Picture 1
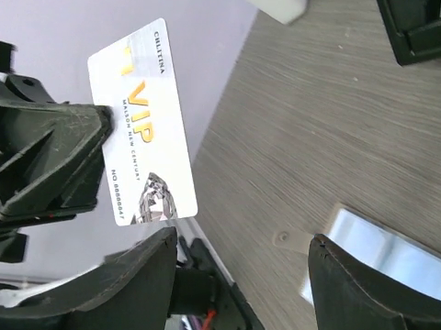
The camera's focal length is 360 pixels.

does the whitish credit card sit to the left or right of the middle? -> left
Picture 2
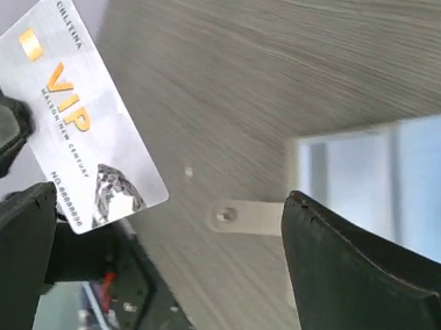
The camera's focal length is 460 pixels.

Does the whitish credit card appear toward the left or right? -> left
